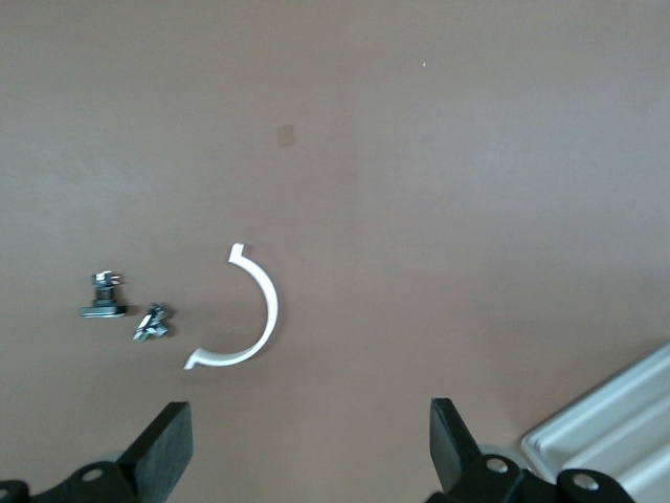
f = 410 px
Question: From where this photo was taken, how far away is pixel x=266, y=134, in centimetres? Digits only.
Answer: 57

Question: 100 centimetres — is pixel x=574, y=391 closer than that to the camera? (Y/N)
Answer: Y.

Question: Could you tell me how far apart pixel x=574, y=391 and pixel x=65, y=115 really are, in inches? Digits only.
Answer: 33

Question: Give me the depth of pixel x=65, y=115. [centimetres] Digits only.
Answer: 57

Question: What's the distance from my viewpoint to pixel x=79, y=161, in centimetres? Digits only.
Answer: 57

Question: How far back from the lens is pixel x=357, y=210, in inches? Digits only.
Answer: 23

